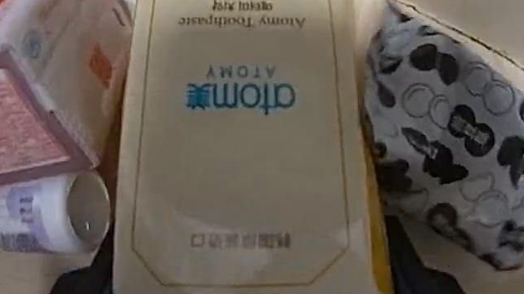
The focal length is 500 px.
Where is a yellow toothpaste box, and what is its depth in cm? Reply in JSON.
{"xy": [251, 273], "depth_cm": 8.5}
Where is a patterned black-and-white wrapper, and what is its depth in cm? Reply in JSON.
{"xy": [464, 147], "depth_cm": 10.7}
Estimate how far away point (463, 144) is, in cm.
10.7
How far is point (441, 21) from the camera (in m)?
0.157
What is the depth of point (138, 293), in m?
0.085
